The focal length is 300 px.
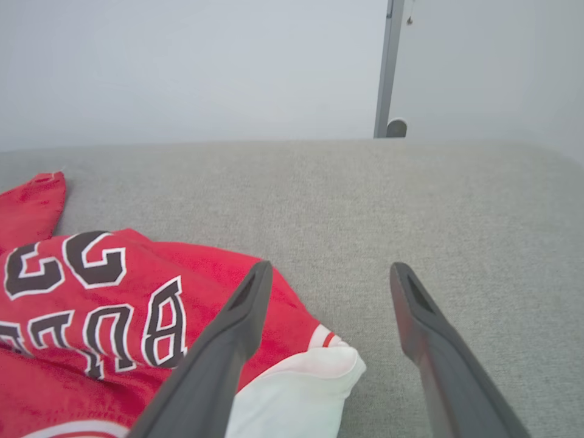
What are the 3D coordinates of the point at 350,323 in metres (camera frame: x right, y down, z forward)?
(0.042, 0.075, 0.207)

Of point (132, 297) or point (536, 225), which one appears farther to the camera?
point (536, 225)

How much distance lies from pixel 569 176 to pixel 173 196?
45.6 cm

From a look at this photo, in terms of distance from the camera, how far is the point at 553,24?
49.5 cm

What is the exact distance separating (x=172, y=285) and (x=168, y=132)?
52.0 cm

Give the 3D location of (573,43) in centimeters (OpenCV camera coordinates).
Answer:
(52.8, -33.5, 50.7)

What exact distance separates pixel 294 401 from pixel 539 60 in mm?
737

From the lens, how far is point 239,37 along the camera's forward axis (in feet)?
1.690

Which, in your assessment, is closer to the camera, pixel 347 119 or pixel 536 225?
pixel 536 225

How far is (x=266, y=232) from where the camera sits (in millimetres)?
275

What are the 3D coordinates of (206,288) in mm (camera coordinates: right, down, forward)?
(-56, 45, 201)

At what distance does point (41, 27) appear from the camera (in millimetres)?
525

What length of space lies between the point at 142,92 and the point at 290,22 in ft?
0.975

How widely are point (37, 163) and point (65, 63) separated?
257 millimetres

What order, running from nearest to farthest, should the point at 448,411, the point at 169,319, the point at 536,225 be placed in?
the point at 448,411 → the point at 169,319 → the point at 536,225

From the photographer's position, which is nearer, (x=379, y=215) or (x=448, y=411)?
(x=448, y=411)

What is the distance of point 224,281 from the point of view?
21.1 centimetres

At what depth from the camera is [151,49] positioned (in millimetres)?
539

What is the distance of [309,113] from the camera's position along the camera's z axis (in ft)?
1.945

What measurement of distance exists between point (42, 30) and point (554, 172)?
0.784m

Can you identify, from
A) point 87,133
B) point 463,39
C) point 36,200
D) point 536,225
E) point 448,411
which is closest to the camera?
point 448,411

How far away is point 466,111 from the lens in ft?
2.050

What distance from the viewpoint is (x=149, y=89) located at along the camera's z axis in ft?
1.918
